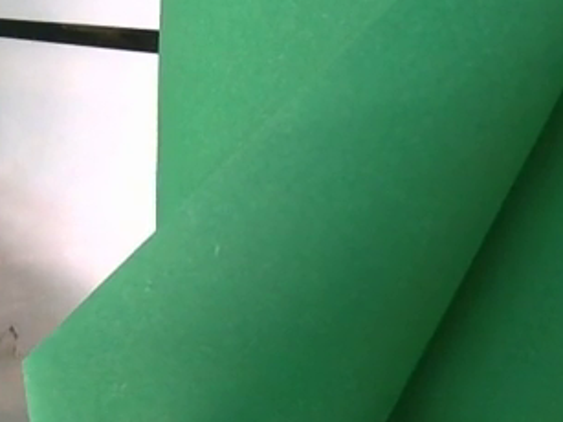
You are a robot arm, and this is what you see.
Prompt: which is nearer, the spot at (x=65, y=345) or the spot at (x=98, y=120)
Response: The spot at (x=65, y=345)

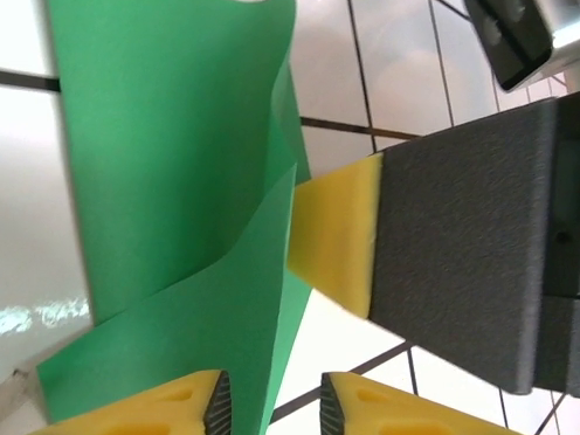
Prompt: which is nearer, the spot at (x=103, y=295) or the spot at (x=421, y=43)
Response: The spot at (x=103, y=295)

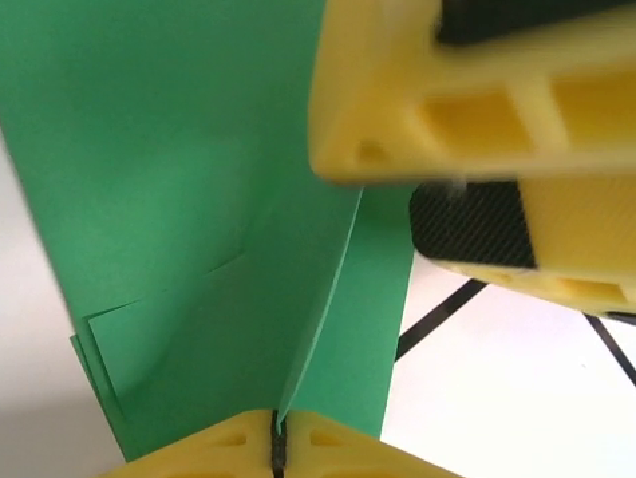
Prompt: which is nearer, the spot at (x=433, y=240) or the spot at (x=362, y=449)
Response: The spot at (x=362, y=449)

